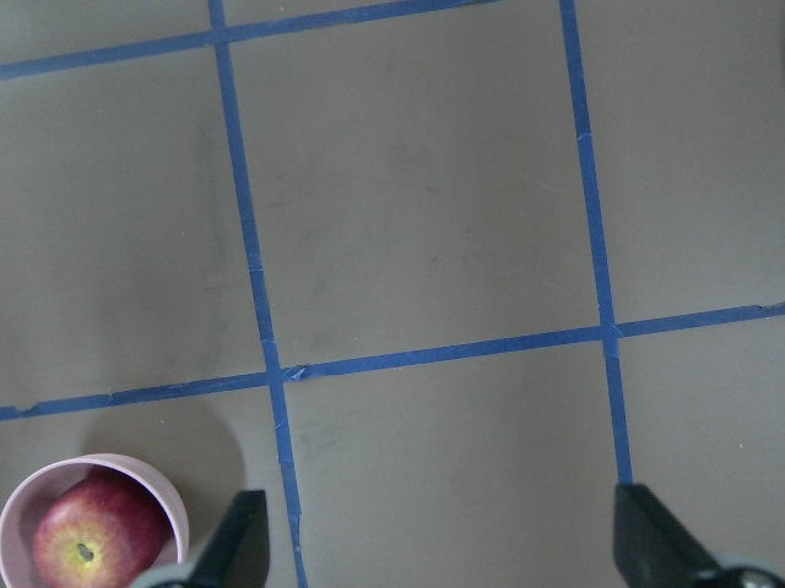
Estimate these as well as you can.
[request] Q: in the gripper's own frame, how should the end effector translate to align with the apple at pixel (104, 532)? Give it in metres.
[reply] left: 0.193 m, down: 0.108 m
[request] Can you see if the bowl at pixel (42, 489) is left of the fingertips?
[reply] yep
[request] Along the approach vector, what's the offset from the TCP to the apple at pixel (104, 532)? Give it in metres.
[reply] roughly 0.178 m
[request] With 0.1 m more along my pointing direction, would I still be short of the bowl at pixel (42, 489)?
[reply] yep
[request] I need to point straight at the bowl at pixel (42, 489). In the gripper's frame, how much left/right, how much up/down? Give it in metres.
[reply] left: 0.249 m, down: 0.094 m
